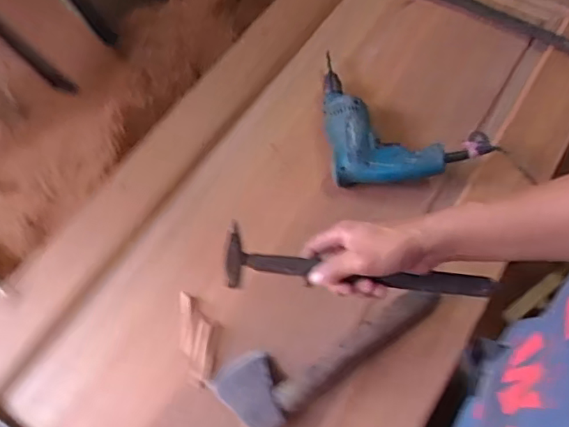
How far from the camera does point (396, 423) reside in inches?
26.66

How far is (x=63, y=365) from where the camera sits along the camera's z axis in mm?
746

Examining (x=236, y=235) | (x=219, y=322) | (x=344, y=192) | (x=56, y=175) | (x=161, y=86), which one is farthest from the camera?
(x=161, y=86)

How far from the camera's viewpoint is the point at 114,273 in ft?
2.71

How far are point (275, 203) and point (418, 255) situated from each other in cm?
37.4

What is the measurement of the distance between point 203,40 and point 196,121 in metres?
0.39

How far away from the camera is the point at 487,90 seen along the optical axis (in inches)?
36.73

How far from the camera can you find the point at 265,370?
2.322ft

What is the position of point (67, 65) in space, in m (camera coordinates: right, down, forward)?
(-0.463, -0.315, 1.144)

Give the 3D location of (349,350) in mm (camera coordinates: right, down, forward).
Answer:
(86, 181, 708)

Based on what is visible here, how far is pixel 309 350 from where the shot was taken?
28.29 inches

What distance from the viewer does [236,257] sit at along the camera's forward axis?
58.4cm

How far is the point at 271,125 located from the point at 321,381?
16.65 inches

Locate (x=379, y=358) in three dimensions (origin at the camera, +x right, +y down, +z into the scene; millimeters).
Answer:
(125, 191, 703)

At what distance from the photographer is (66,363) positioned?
0.75 metres

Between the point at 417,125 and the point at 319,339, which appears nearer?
the point at 319,339

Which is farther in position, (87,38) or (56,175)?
(87,38)

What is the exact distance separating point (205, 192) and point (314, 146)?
0.20m

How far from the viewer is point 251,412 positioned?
675 millimetres

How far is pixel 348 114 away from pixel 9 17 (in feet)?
2.38

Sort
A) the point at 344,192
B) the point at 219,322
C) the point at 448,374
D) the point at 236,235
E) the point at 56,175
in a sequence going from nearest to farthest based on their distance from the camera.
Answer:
1. the point at 236,235
2. the point at 448,374
3. the point at 219,322
4. the point at 344,192
5. the point at 56,175

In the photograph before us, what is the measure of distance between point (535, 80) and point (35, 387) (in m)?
0.92

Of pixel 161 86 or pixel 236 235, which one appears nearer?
pixel 236 235
